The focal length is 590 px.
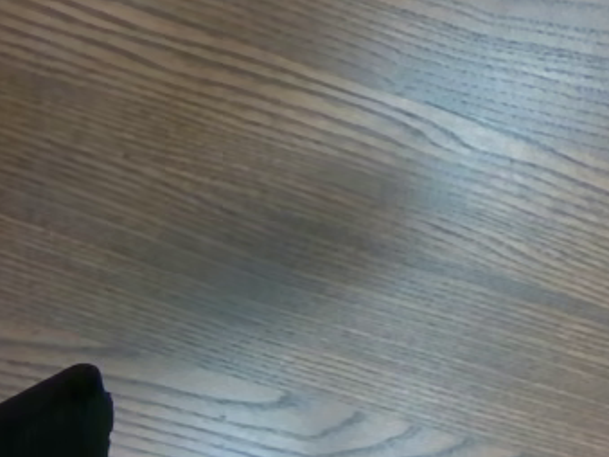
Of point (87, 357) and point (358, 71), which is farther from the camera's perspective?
point (87, 357)

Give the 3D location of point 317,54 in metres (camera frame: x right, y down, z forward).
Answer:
(0.007, -0.083, 0.277)

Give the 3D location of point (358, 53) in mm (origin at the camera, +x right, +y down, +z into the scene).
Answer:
(26, -84, 276)

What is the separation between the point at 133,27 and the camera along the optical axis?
0.282 meters

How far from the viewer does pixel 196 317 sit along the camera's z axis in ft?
1.015

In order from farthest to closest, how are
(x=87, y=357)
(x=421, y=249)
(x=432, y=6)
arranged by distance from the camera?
(x=87, y=357) → (x=421, y=249) → (x=432, y=6)

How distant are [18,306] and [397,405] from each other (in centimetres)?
19.7

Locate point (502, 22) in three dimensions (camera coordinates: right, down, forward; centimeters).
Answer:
(9.5, -10.0, 26.7)

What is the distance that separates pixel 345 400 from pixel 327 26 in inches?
7.49

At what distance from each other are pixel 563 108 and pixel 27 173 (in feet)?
0.861

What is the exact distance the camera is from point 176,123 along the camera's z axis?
0.951ft

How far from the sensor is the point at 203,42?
28.1cm

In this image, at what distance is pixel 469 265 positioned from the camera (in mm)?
292

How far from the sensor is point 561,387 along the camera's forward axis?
0.991ft

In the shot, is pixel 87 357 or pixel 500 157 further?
pixel 87 357

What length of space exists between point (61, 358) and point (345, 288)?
0.147m

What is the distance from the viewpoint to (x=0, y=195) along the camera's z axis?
30.4 centimetres

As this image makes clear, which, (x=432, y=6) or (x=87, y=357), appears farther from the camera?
(x=87, y=357)

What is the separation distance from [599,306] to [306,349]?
0.156 metres

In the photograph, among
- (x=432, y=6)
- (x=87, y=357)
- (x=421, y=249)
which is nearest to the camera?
(x=432, y=6)

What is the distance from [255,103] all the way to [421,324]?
139mm

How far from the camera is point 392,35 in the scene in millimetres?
272

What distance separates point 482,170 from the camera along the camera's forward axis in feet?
0.925
